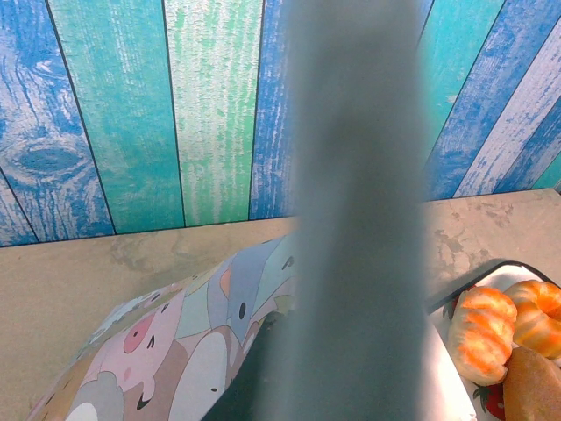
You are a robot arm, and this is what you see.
the spot at (268, 84) depth estimate (inches) ... 15
the spot at (532, 383) depth estimate (inches) ... 13
the spot at (464, 132) depth estimate (inches) ... 21
the spot at (482, 97) depth estimate (inches) ... 19
the spot at (160, 109) depth estimate (inches) ... 15
the spot at (39, 327) depth estimate (inches) ... 14
distance camera to the spot at (43, 362) (inches) ... 13
